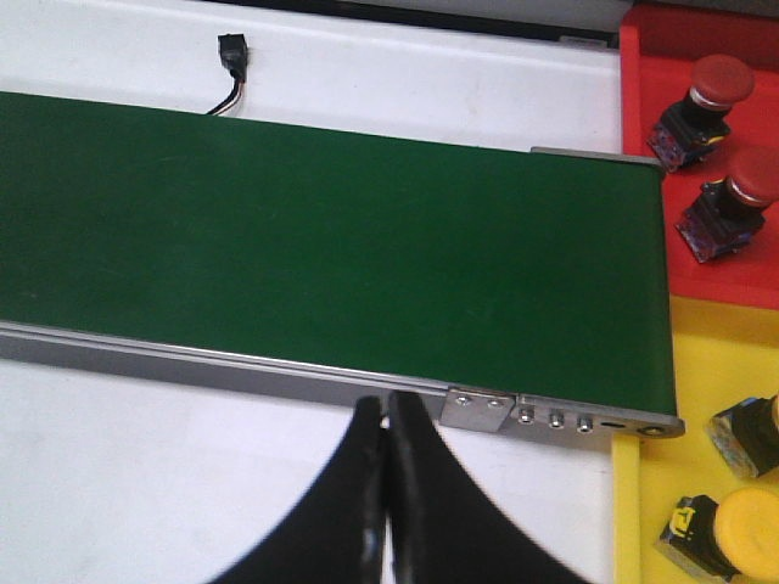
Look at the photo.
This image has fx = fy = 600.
**Question:** Along the gripper's pointing direction, how far is the fingertip plane from the yellow button at (750,535) in centimeters?
**Answer:** 10.4 centimetres

**Question:** In the camera on the hand, the yellow button at (750,535) is how much up or down from the gripper center line in centimeters?
**Answer:** down 12.1 centimetres

**Question:** Please say whether the red tray at (732,275) lies to the right of the robot's hand. Reply YES or NO.
**Answer:** YES

**Question:** From the wrist camera, does the yellow button at (750,535) show up left or right of the gripper?
**Answer:** right

**Question:** Would moving the gripper 10 centimetres in its pointing direction leave it still before the red tray at (732,275)? Reply YES or NO.
**Answer:** YES

